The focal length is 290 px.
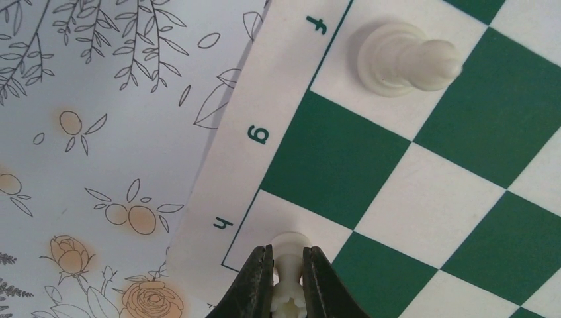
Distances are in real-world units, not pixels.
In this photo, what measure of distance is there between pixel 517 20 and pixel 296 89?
2.49 inches

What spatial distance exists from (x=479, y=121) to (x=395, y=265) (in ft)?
0.191

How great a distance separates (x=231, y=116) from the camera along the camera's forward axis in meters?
0.092

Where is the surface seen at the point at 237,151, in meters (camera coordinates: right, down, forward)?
(-0.015, -0.002, 0.096)

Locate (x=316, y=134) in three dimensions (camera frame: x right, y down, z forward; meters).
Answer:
(0.011, -0.008, 0.092)

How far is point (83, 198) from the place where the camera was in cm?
10.8

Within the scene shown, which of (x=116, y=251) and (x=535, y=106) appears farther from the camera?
(x=116, y=251)

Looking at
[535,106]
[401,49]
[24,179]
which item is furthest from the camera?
[24,179]

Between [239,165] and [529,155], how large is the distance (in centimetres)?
9.4

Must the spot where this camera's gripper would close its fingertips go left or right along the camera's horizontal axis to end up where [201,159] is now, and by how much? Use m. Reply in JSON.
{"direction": "left", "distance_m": 0.030}

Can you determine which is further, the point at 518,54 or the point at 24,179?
the point at 24,179

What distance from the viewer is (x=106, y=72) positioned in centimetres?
9.1

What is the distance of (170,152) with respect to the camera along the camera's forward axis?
0.099 m

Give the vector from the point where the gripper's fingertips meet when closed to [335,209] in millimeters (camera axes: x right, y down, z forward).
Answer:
(17, -17, 6)

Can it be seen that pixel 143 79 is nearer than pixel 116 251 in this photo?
Yes

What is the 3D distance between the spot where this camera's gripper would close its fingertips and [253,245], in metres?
0.018

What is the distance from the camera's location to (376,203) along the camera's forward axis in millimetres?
99

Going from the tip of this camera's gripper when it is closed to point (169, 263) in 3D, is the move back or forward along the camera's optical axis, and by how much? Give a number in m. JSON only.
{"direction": "forward", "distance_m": 0.020}

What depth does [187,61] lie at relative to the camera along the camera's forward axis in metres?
0.088

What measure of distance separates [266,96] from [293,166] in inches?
0.97

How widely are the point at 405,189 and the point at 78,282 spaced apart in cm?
13.9

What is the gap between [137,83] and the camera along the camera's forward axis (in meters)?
0.092

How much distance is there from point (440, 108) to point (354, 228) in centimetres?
4.9

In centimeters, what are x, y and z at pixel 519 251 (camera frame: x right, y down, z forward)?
(8.6, 3.3, 10.2)

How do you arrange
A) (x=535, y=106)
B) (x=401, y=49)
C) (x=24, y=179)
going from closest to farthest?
(x=401, y=49)
(x=535, y=106)
(x=24, y=179)

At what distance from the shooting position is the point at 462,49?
3.18 inches

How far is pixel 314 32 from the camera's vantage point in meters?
0.082
